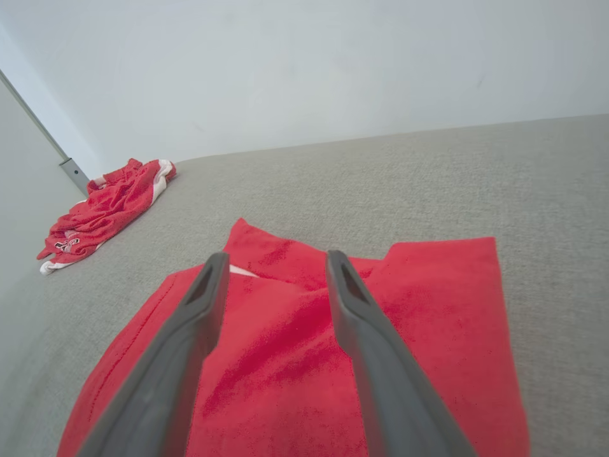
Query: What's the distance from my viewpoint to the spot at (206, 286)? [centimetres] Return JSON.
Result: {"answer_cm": 9}
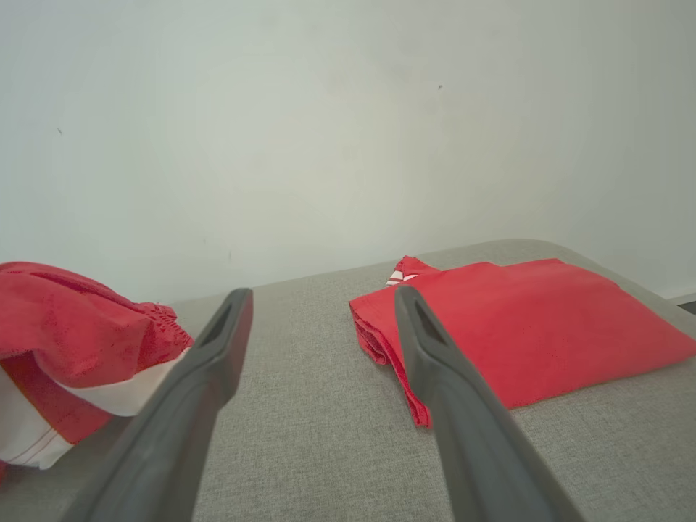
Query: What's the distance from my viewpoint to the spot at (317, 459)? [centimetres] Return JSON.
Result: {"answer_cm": 21}
